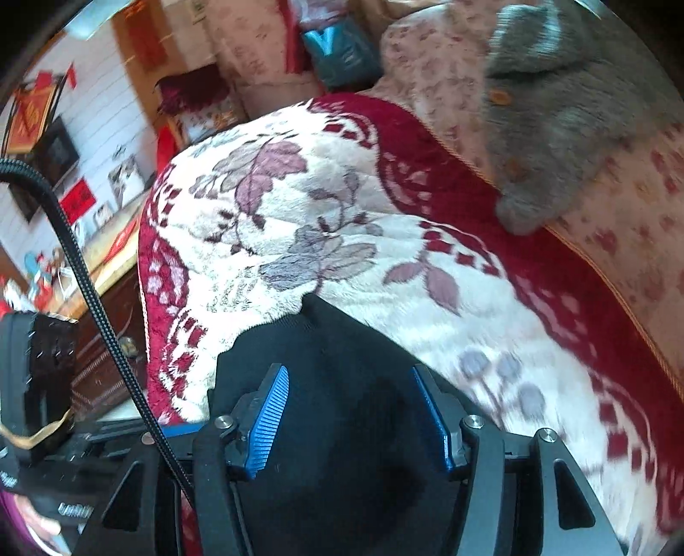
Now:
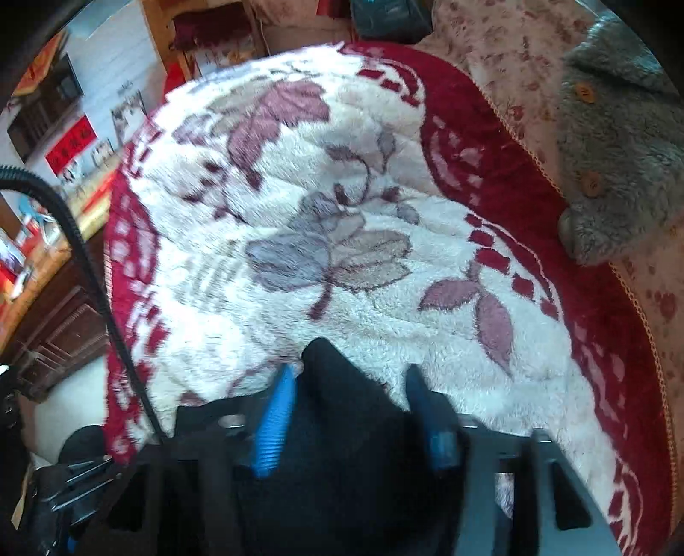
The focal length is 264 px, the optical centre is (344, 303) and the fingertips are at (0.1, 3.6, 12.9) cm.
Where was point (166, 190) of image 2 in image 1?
[190, 234]
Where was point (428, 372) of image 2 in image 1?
[393, 319]
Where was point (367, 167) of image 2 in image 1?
[340, 201]
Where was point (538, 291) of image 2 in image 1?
[479, 260]
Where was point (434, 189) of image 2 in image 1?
[393, 208]
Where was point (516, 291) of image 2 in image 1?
[459, 263]
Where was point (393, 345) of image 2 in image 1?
[366, 306]
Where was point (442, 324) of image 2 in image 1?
[400, 290]
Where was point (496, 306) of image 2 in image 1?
[441, 274]
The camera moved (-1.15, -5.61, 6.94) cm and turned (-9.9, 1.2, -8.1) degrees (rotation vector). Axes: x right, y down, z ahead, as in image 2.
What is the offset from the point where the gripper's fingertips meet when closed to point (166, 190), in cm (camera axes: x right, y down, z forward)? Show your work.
In image 1: (190, 234)
Lens distortion: too large to triangulate
Depth ≈ 20.7 cm
Right of the camera ≈ -18.3 cm
Down from the camera ≈ -11.5 cm
From the fingertips = (right, down, depth) - fingertips = (-18.3, -11.5, 20.7) - (0.1, 3.6, 12.9) = (-18.4, -15.1, 7.8) cm
Between the fingers? no
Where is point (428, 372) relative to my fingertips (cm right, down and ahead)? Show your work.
In image 1: (393, 319)
Lens distortion: small
Corrected for the turn = (393, 319) rotated by (9.9, -1.2, 8.1) degrees = (388, 280)
Parallax in y = 280 - 372 = -92 px
Pixels from centre = 280 - 303 = -23 px
Depth = (focal length · move down - pixels from centre · move ahead) / parallax = (264 · (-5.61) - (-23) · 6.94) / (-92) = (-1481.04 - (-159.62)) / (-92) = -1321.42 / (-92) = 14.4 cm
Right of the camera ≈ 4.8 cm
Down from the camera ≈ 4.0 cm
From the fingertips = (right, down, depth) - fingertips = (4.8, 4.0, 14.4) - (0.1, 3.6, 12.9) = (4.7, 0.4, 1.5) cm
Between the fingers? maybe
